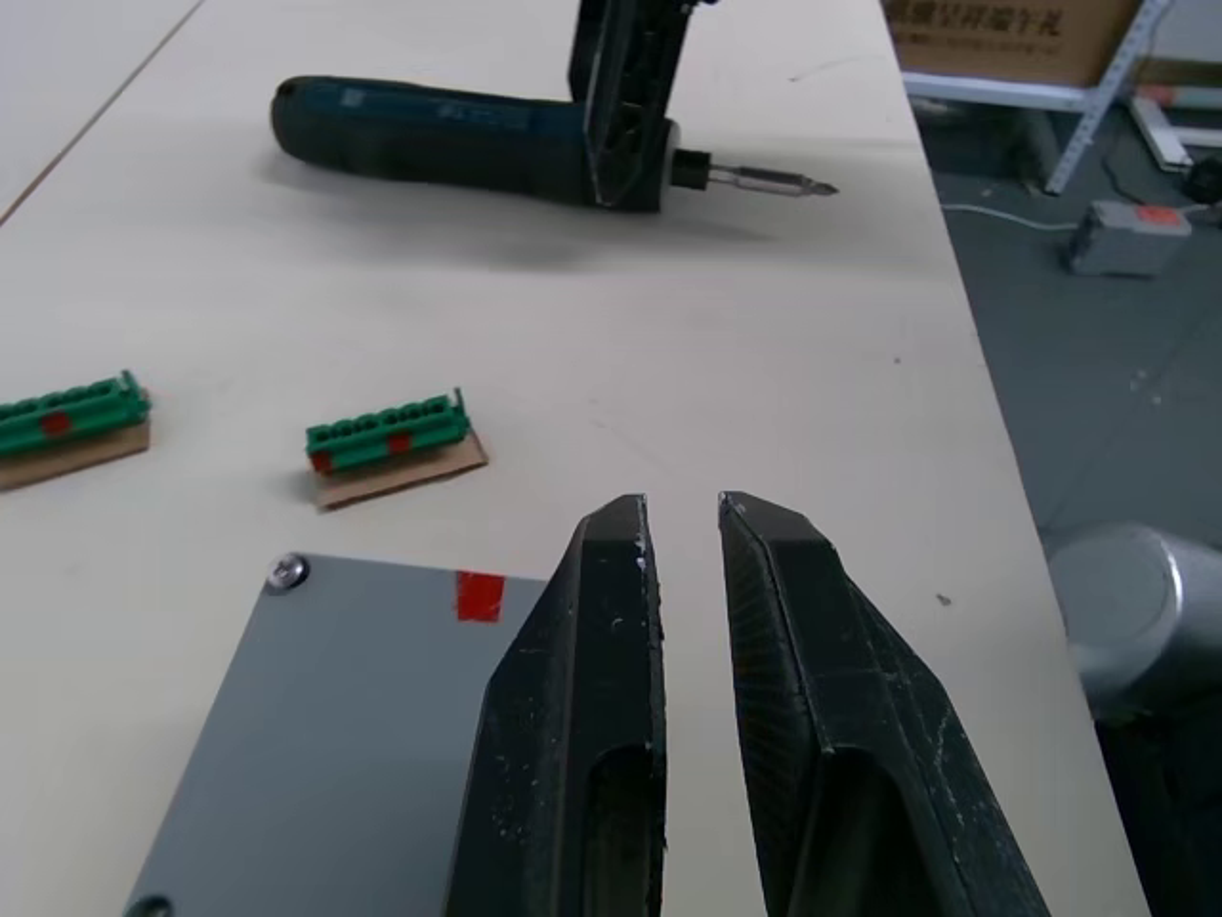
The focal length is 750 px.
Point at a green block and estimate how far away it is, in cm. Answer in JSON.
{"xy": [96, 409], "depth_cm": 22.3}
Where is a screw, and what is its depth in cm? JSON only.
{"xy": [291, 572], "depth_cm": 14.8}
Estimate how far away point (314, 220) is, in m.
0.315
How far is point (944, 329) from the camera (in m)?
0.290
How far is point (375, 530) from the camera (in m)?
0.226
